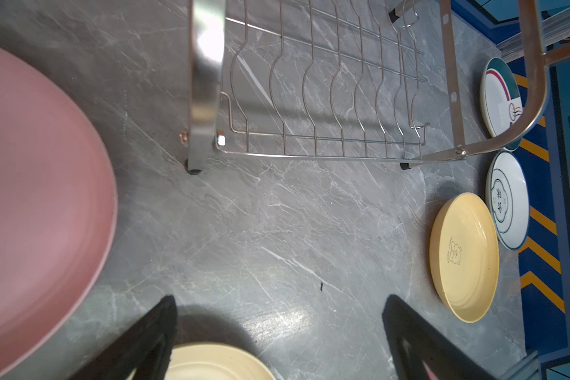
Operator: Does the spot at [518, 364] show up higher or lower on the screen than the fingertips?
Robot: lower
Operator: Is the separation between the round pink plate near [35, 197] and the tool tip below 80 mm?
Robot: nope
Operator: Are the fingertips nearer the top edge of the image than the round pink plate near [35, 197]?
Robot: nope
